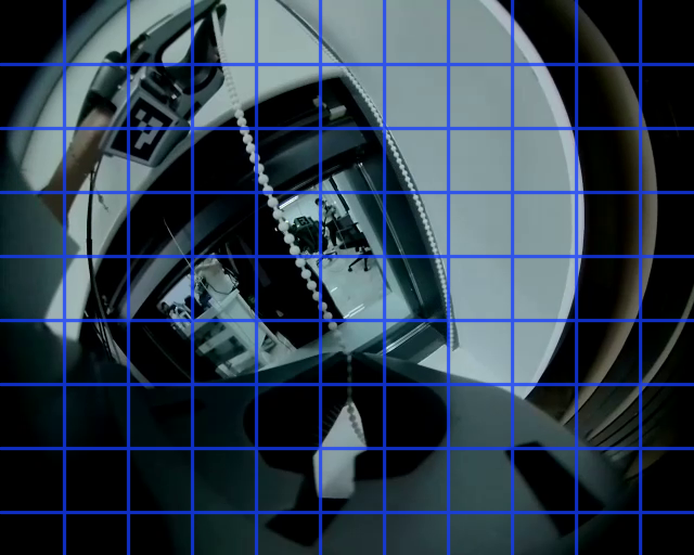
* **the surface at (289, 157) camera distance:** 25.6 cm
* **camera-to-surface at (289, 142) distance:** 24.6 cm
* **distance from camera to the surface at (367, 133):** 25.6 cm
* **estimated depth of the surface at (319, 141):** 25.8 cm
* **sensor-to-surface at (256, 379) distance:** 5.6 cm
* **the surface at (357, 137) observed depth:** 26.9 cm
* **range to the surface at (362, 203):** 48.3 cm
